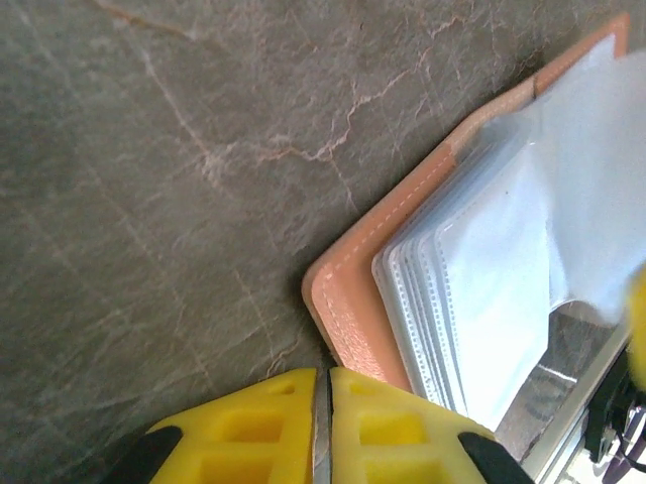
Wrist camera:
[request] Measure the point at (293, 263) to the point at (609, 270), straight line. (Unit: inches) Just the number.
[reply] 4.8
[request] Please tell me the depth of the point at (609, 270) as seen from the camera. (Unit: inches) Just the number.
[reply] 5.5
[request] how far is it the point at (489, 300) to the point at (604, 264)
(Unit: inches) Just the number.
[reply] 2.4
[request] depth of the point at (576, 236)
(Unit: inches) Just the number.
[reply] 5.6
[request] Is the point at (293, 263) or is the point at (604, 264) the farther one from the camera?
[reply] point at (604, 264)
